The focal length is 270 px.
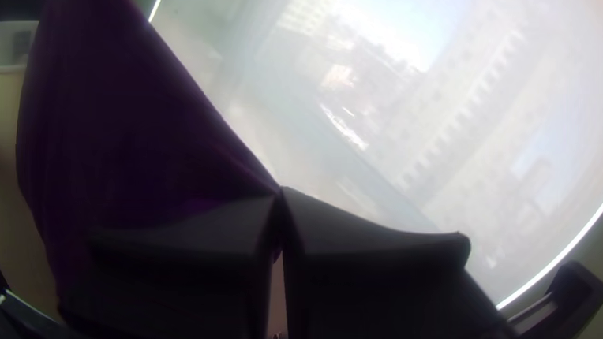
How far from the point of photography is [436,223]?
711 millimetres

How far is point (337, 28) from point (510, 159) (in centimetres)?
61.1

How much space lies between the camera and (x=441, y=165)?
66.7 centimetres

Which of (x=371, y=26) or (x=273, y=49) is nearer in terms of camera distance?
(x=371, y=26)

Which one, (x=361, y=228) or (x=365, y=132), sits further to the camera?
(x=365, y=132)

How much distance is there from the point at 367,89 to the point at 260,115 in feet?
1.239

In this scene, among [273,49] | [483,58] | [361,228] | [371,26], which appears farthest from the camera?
[273,49]

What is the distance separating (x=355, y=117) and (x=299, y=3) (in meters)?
0.393

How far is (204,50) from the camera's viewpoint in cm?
93.6

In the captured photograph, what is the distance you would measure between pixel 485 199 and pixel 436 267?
76.1 centimetres

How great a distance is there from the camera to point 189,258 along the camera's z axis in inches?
1.48

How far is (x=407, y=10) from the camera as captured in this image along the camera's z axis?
586mm

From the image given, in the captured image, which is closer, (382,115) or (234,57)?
(382,115)

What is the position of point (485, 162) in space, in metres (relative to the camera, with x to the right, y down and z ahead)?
(0.488, 0.002, 0.603)

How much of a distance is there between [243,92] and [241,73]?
0.225 feet

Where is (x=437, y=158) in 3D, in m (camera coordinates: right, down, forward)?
(0.367, -0.016, 0.669)

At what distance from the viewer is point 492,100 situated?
0.552 meters

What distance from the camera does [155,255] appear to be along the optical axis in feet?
0.120

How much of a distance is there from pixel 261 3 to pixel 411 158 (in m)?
0.686

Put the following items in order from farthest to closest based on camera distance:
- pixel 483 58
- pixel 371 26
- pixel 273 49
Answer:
1. pixel 273 49
2. pixel 371 26
3. pixel 483 58

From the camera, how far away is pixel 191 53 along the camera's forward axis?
972mm

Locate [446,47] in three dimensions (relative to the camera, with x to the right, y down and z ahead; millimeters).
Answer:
(380, -292, 571)

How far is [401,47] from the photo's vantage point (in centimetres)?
62.7
